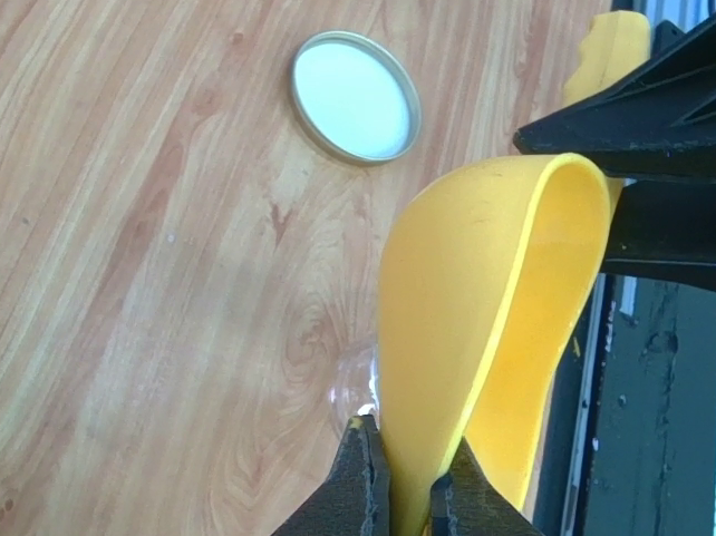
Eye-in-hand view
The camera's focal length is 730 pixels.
Which direction and how far sideways to align the fingertips with the yellow scoop at (482, 310), in inches? -> right: 0.4
Estimate how far from the lens the yellow scoop at (482, 310) is. I need it in inches. Just the number. -> 4.8
